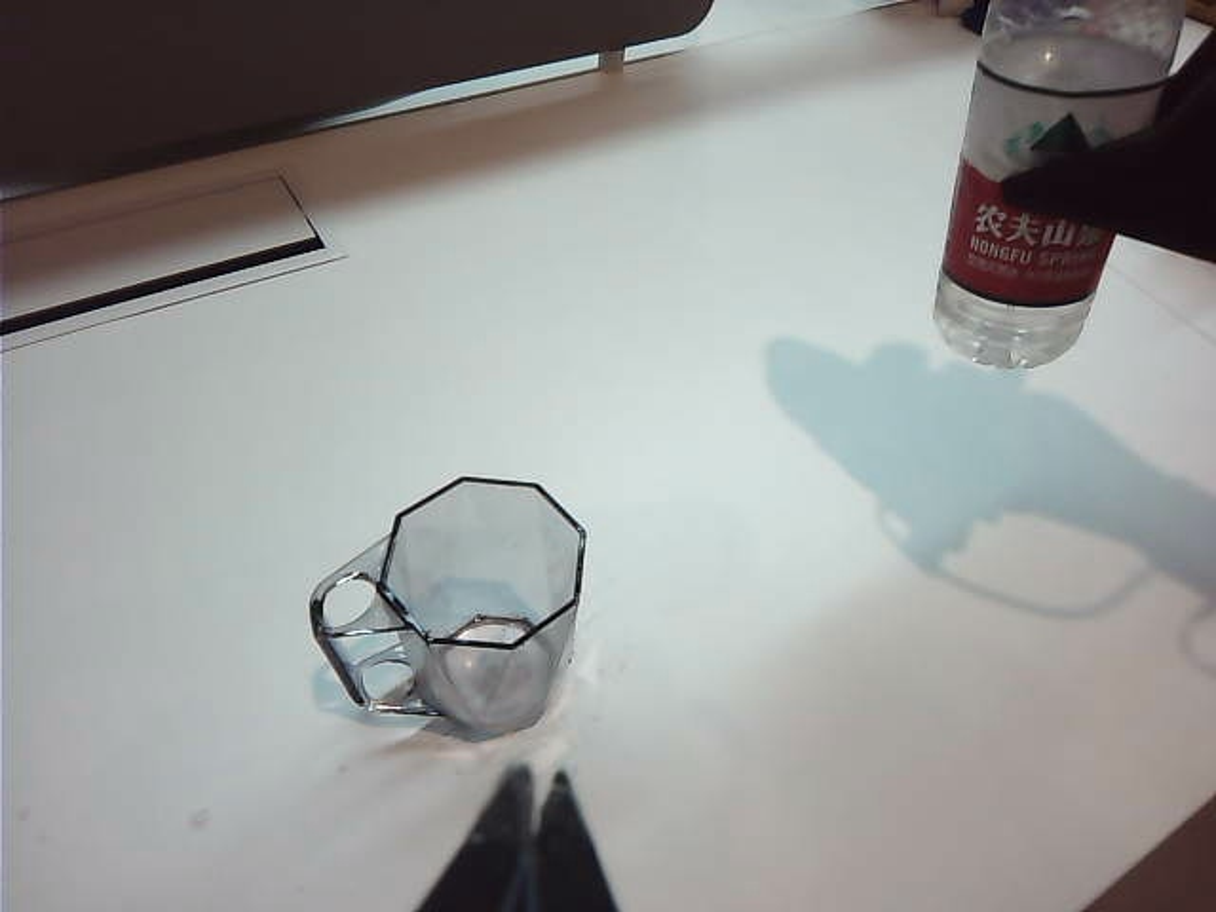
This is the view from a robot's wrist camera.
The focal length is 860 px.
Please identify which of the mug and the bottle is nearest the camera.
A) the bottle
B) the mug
A) the bottle
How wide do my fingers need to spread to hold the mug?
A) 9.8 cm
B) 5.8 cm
A) 9.8 cm
